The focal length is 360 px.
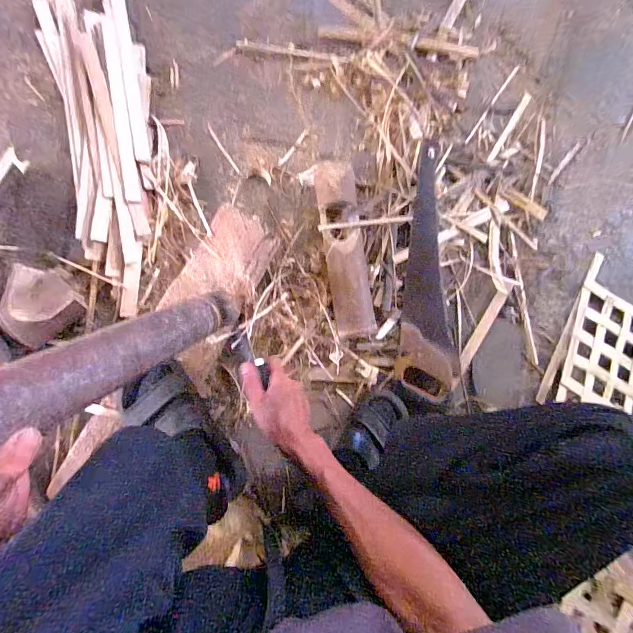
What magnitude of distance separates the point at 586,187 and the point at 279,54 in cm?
69.1

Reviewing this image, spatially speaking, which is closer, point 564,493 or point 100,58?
point 564,493

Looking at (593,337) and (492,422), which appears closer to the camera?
(492,422)

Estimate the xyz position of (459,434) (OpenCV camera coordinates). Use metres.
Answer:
(0.218, 0.181, 0.554)

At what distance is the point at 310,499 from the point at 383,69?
736mm

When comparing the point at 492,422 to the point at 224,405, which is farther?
the point at 224,405

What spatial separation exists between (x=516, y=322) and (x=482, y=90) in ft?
1.608

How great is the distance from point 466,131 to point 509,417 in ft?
1.837

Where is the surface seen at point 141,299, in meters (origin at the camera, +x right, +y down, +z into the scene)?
(-0.296, -0.028, 0.612)

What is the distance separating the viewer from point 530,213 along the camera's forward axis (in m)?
0.754

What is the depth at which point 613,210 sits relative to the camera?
2.521 feet

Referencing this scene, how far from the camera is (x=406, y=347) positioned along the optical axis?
2.152 ft

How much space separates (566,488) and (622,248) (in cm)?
61.8

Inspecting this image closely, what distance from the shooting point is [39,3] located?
0.623 metres

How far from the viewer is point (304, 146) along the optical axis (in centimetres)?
68.3

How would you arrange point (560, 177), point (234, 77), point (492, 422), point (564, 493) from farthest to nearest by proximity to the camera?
point (560, 177) > point (234, 77) > point (492, 422) > point (564, 493)

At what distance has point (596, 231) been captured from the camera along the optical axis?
0.759m

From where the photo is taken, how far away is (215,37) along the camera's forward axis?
677 millimetres

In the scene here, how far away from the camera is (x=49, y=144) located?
24.73 inches

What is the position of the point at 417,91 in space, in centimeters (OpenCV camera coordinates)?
(19.8, -44.0, 70.7)

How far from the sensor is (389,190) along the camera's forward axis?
2.254 feet

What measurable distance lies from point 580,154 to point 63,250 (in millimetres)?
1042

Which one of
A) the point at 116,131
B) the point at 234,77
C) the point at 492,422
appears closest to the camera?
the point at 492,422
